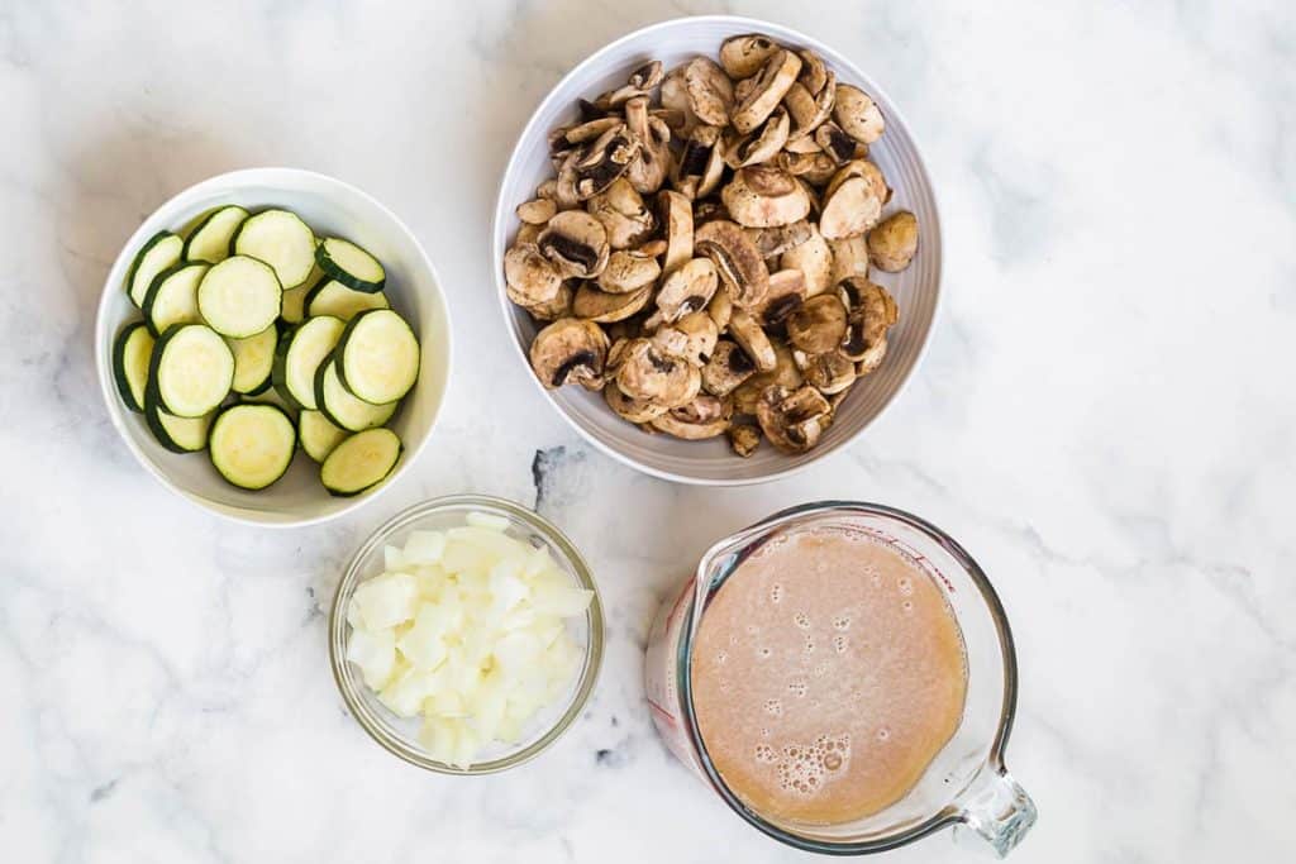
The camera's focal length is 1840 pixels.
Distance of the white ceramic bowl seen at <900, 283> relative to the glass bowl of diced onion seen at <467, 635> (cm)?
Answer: Roughly 26.7 cm in a straight line.
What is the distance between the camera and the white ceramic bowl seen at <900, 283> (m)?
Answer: Approximately 0.885 m.
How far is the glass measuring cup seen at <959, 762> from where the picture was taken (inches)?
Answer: 32.6 in or so.
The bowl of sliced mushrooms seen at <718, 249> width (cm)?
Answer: About 21.6 cm across.
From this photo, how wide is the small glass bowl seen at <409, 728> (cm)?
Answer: Around 12.7 cm, I'd say.
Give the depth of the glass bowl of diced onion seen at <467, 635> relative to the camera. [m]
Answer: 0.822 m, roughly.
